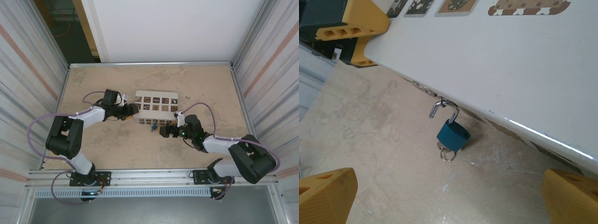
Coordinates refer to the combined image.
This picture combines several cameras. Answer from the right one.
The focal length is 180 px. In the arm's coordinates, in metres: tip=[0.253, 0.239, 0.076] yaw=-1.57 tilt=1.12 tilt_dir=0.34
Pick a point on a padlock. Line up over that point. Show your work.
Padlock: pixel (453, 135)
Going straight down, the gripper lands at: (498, 191)
Offset right in the image: about -0.021 m
Offset up in the image: about 0.041 m
Image right, in the arm's axes = (cos(yaw), sin(yaw)) = (cos(-1.57), sin(-1.57)) = (0.001, -1.000)
Image up, in the arm's axes = (-sin(yaw), cos(yaw)) = (1.000, 0.001)
Move = offset right * image right + offset up * image up = -0.021 * (0.001, -1.000) + 0.041 * (1.000, 0.001) = (0.041, 0.021) m
New position = tip + move = (0.253, 0.239) + (0.041, 0.021) = (0.294, 0.260) m
Length of the move = sqrt(0.041^2 + 0.021^2) = 0.046 m
Lined up to begin with (within 0.02 m)? 0.046 >= 0.02, so no
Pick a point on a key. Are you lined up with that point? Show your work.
Key: pixel (447, 153)
Going straight down, the gripper lands at: (498, 191)
Offset right in the image: about -0.048 m
Offset up in the image: about 0.039 m
Image right, in the arm's axes = (cos(yaw), sin(yaw)) = (cos(-1.57), sin(-1.57)) = (0.001, -1.000)
Image up, in the arm's axes = (-sin(yaw), cos(yaw)) = (1.000, 0.001)
Move = offset right * image right + offset up * image up = -0.048 * (0.001, -1.000) + 0.039 * (1.000, 0.001) = (0.039, 0.048) m
New position = tip + move = (0.253, 0.239) + (0.039, 0.048) = (0.292, 0.287) m
Length of the move = sqrt(0.039^2 + 0.048^2) = 0.062 m
Lined up (within 0.02 m)? 0.062 >= 0.02, so no
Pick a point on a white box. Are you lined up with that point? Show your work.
White box: pixel (495, 61)
Going straight down, the gripper lands at: (498, 191)
Offset right in the image: about 0.039 m
Offset up in the image: about 0.043 m
Image right, in the arm's axes = (cos(yaw), sin(yaw)) = (cos(-1.57), sin(-1.57)) = (0.001, -1.000)
Image up, in the arm's axes = (-sin(yaw), cos(yaw)) = (1.000, 0.001)
Move = offset right * image right + offset up * image up = 0.039 * (0.001, -1.000) + 0.043 * (1.000, 0.001) = (0.043, -0.039) m
New position = tip + move = (0.253, 0.239) + (0.043, -0.039) = (0.296, 0.200) m
Length of the move = sqrt(0.043^2 + (-0.039)^2) = 0.058 m
Lined up (within 0.02 m)? 0.058 >= 0.02, so no
